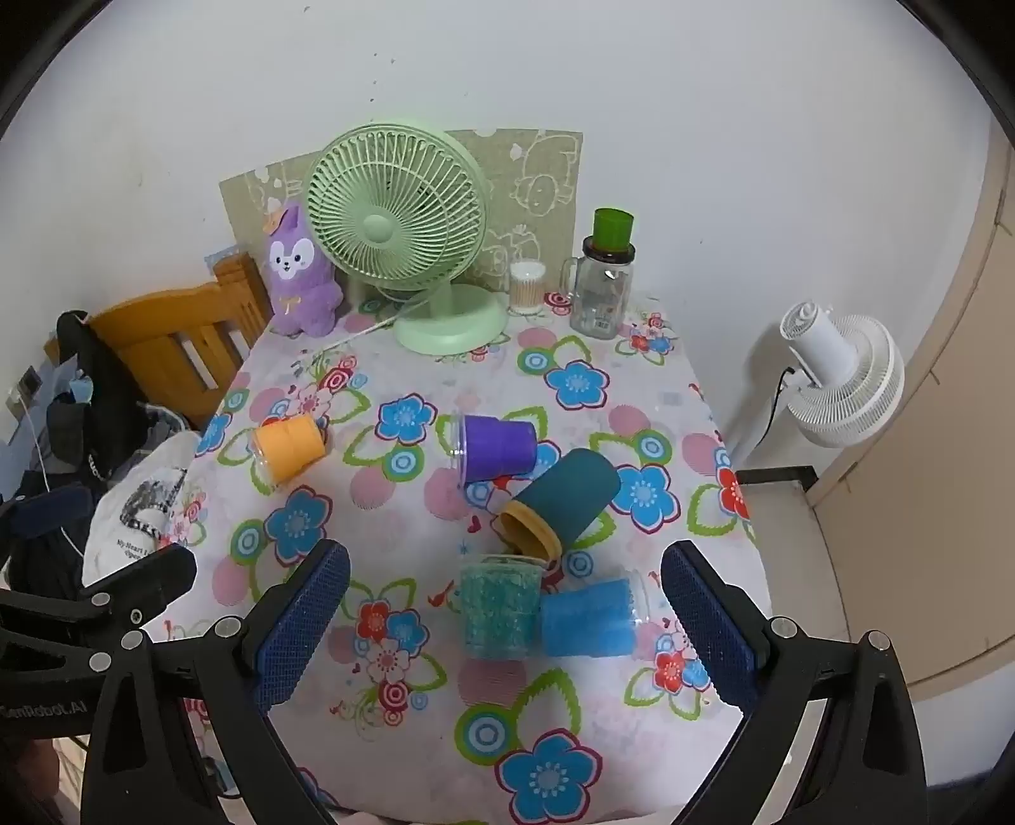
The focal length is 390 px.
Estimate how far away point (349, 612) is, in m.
0.320
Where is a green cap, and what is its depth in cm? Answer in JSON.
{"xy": [611, 224], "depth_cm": 43.3}
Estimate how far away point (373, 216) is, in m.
0.340
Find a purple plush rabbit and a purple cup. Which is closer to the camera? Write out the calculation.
Purple plush rabbit: pixel (304, 290), depth: about 52.5 cm
Purple cup: pixel (488, 448), depth: about 36.7 cm
Depths: 36.7 < 52.5
Answer: purple cup
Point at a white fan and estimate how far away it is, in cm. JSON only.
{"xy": [823, 344], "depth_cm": 50.3}
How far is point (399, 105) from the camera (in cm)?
39.5
